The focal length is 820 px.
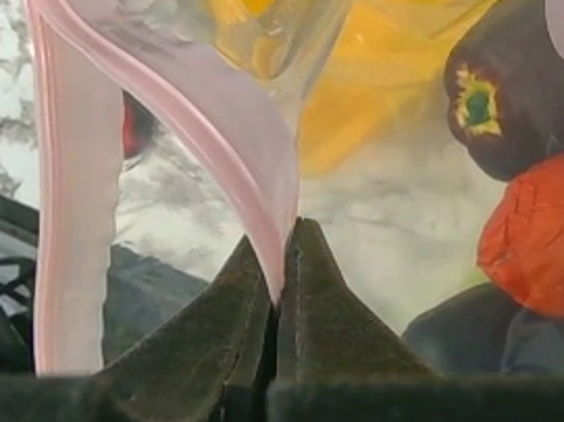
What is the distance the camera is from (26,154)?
712 mm

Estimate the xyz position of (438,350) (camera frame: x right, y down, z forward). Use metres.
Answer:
(0.039, 0.034, 0.207)

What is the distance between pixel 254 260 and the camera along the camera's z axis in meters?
0.120

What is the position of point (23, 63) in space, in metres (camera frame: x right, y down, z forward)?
(-0.220, -0.127, 0.697)

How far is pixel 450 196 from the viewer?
0.691 feet

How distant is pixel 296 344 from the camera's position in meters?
0.089

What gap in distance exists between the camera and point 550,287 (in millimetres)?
211

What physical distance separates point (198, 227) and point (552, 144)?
395mm

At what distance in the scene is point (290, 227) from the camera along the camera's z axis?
133 mm

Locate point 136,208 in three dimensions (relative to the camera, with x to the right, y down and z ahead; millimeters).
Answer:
(-109, -3, 624)

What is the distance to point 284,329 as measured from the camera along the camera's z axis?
0.096 m

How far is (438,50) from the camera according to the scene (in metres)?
0.206

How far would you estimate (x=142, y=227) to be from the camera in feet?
2.038

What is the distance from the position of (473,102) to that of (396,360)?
0.133 metres
